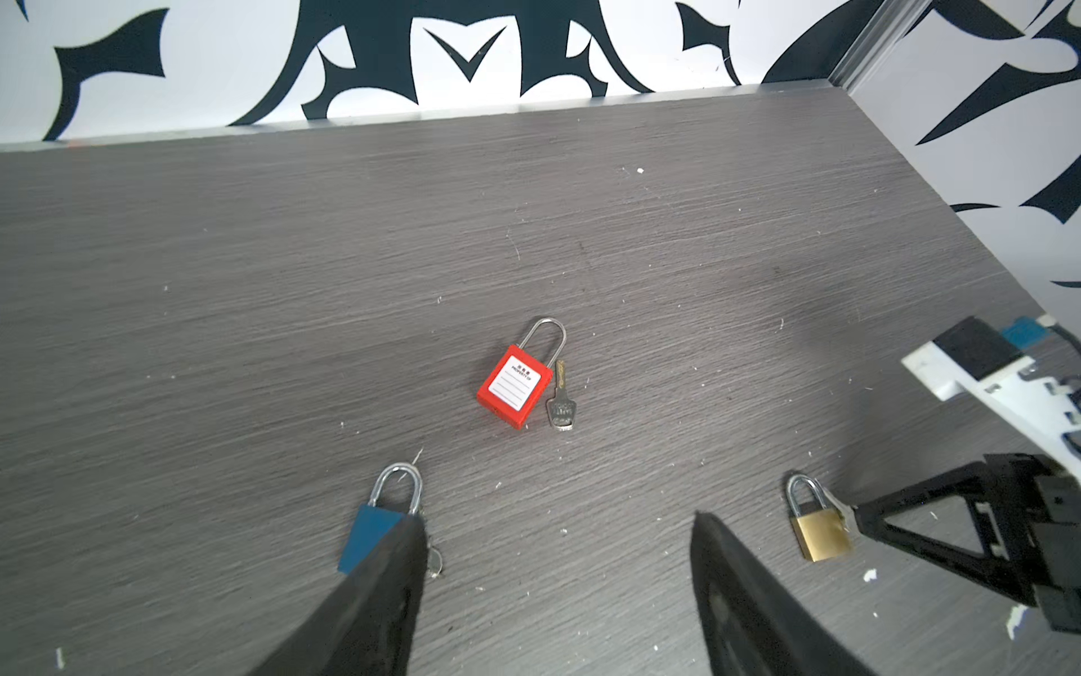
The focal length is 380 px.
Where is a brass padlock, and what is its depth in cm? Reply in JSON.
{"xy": [820, 526], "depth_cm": 27.5}
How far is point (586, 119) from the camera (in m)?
0.46
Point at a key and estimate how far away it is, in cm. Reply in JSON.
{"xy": [561, 407], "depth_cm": 29.5}
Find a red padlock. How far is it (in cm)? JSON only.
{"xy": [512, 390], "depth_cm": 27.6}
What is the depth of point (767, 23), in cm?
50.6
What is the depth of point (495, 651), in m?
0.23
